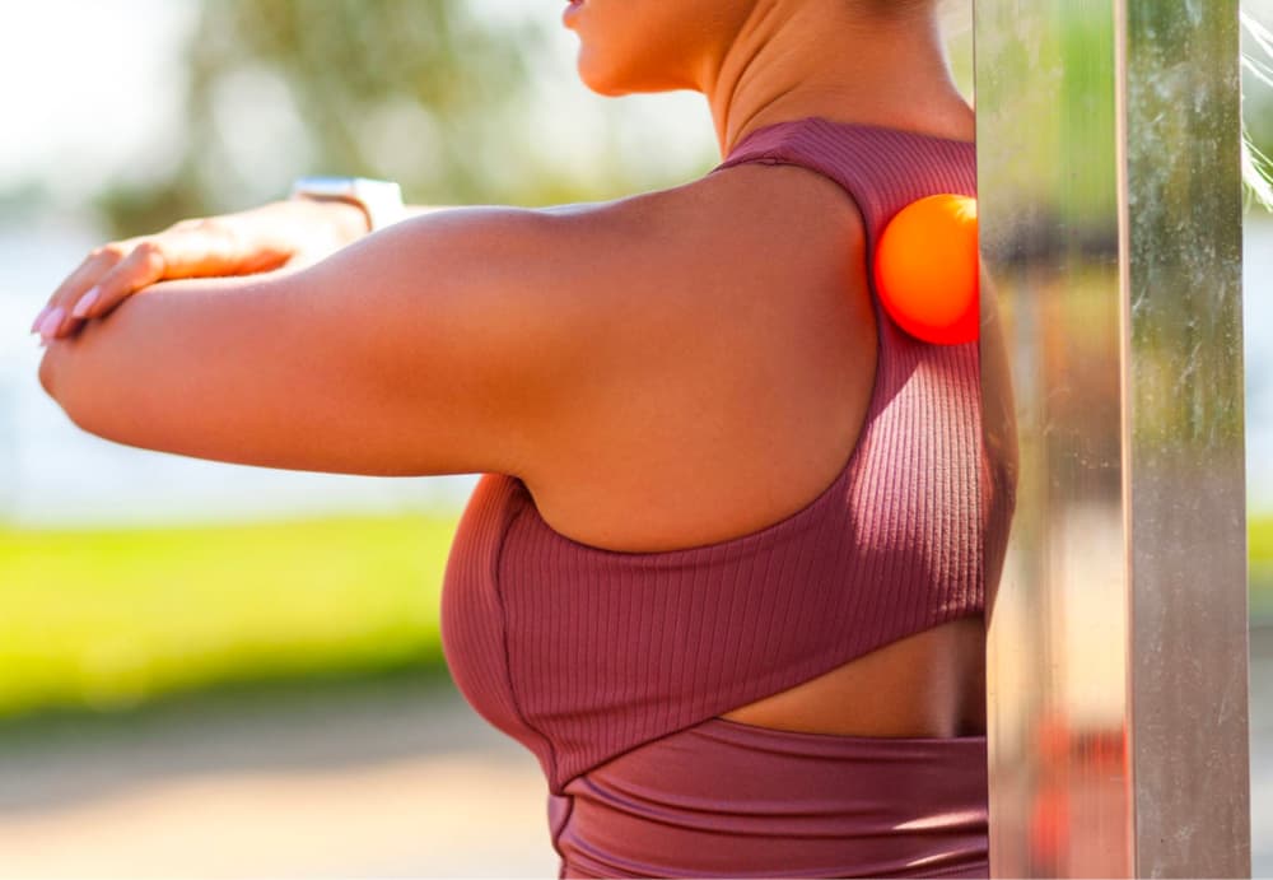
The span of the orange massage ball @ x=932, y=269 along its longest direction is 64 mm.
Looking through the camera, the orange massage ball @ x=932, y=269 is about 1124 mm away.
